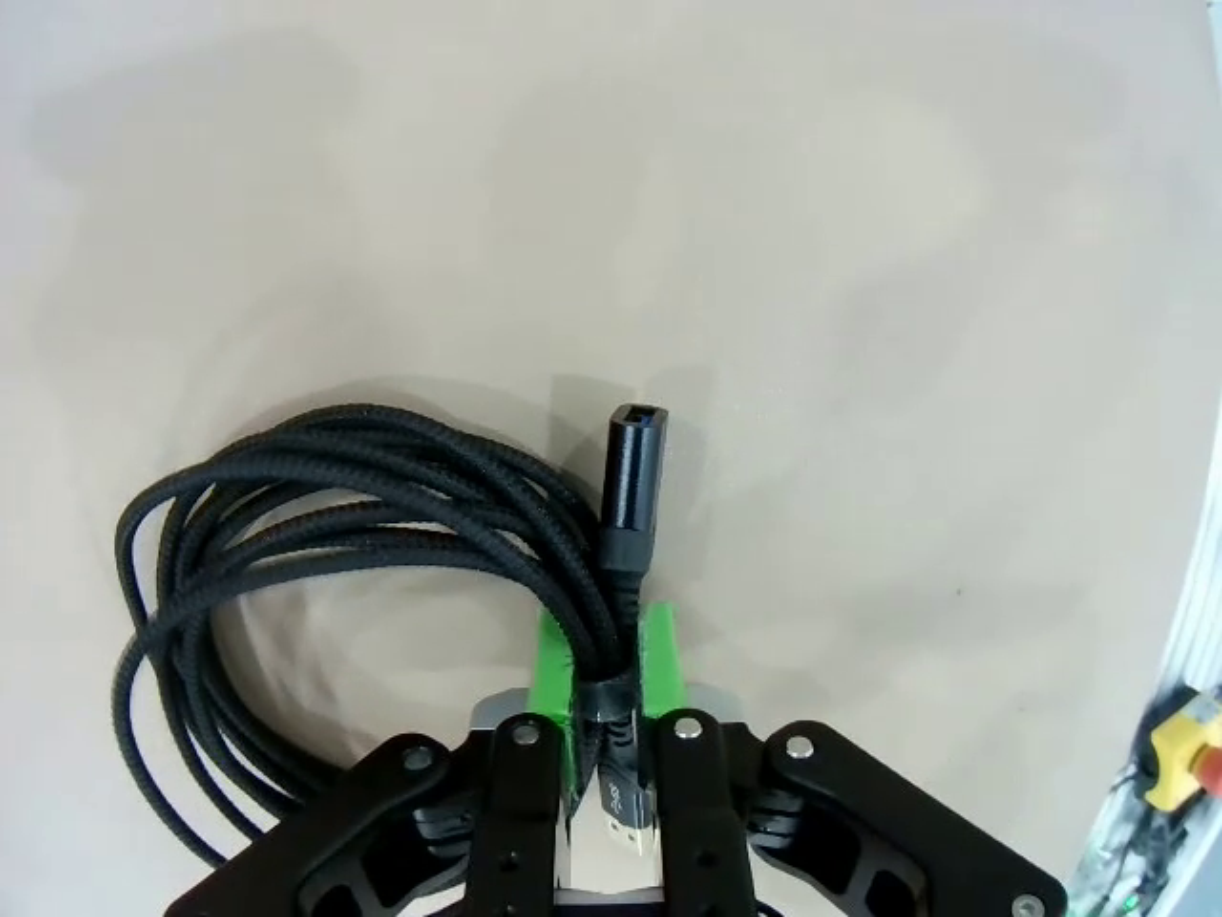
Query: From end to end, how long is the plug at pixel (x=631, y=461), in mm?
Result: approx. 38mm
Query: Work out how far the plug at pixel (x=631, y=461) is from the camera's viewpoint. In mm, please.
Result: approx. 131mm
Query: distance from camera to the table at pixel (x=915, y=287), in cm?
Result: approx. 14.8cm
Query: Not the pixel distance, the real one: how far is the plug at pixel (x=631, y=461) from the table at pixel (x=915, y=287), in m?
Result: approx. 0.081m
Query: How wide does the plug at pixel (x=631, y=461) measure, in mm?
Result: approx. 10mm
